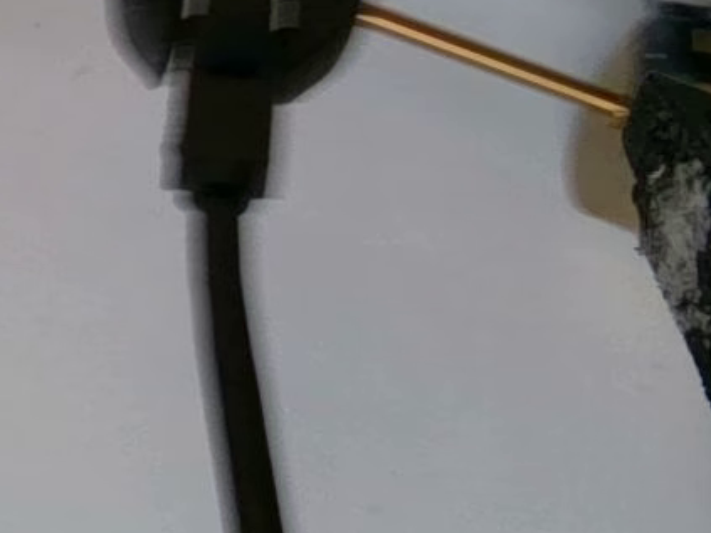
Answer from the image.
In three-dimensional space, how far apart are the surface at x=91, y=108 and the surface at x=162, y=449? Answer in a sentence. The estimated distance from the surface at x=162, y=449 to the surface at x=91, y=108 is 7.7 inches.
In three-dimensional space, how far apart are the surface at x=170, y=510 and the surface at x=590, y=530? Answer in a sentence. The estimated distance from the surface at x=590, y=530 to the surface at x=170, y=510 is 8.2 inches.
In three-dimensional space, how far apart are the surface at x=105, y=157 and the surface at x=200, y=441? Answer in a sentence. The estimated distance from the surface at x=200, y=441 to the surface at x=105, y=157 is 6.3 inches.
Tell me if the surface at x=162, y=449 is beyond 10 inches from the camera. Yep.
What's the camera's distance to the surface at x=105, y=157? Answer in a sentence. The surface at x=105, y=157 is at a depth of 22.3 inches.
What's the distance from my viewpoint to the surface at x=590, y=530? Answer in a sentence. The estimated depth of the surface at x=590, y=530 from the camera is 22.6 inches.
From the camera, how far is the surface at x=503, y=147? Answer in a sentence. The surface at x=503, y=147 appears at a camera distance of 26.7 inches.
